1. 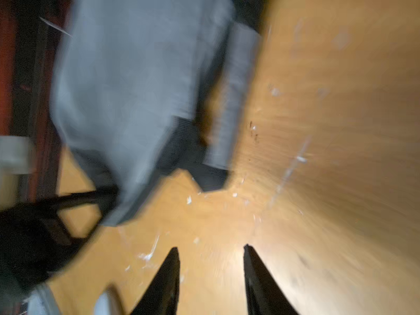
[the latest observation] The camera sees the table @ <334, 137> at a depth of 12.1 centimetres.
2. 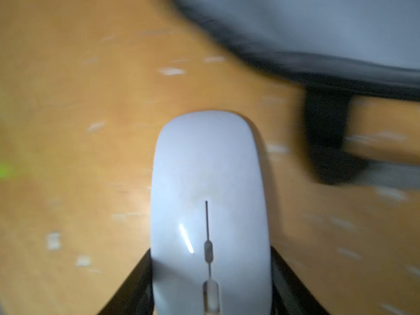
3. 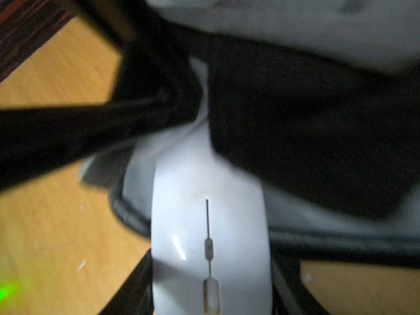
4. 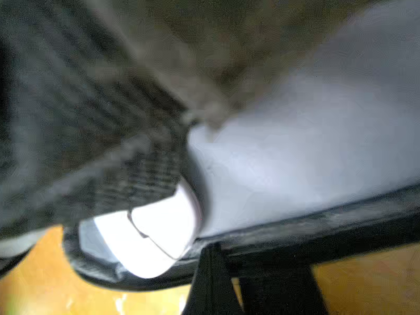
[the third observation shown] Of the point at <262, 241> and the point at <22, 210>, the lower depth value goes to the point at <262, 241>.
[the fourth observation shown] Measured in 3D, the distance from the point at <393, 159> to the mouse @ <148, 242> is 11.0 centimetres.
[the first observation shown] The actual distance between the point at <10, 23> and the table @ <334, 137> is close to 57.6 centimetres.
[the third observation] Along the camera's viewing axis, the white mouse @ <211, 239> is 7.8 centimetres out.
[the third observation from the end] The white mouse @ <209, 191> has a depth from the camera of 8.0 centimetres.
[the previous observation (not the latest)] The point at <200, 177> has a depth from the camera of 8.5 centimetres.
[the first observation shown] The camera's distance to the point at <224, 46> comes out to 15.3 centimetres.
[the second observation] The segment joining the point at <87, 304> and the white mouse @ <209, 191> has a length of 11.4 centimetres.
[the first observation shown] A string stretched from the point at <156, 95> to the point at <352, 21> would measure 16.1 centimetres.
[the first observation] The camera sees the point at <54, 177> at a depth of 45.1 centimetres.
